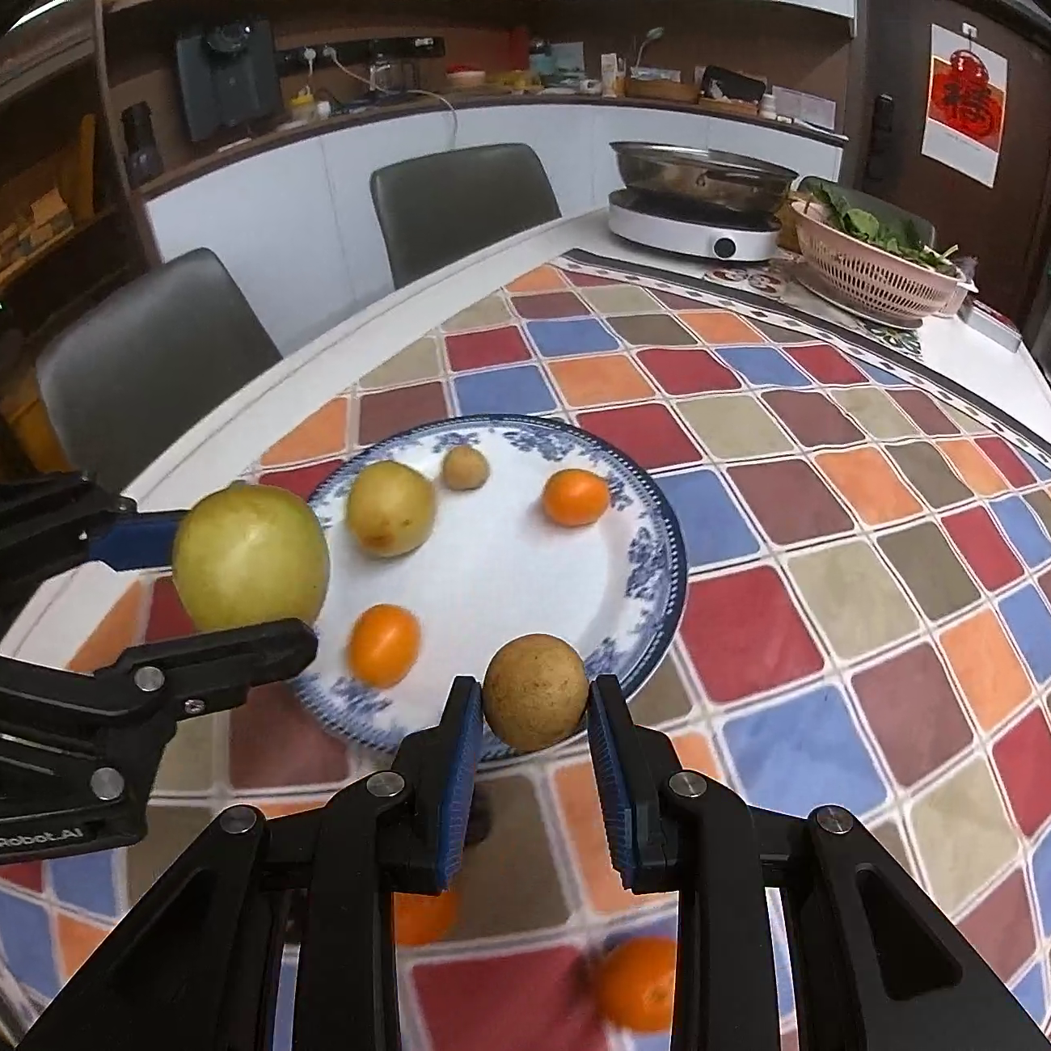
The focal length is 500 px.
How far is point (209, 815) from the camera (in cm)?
17.5
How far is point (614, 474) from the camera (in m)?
0.278
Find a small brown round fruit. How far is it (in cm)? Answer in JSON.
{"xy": [536, 692], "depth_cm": 10.8}
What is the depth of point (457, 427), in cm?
31.1
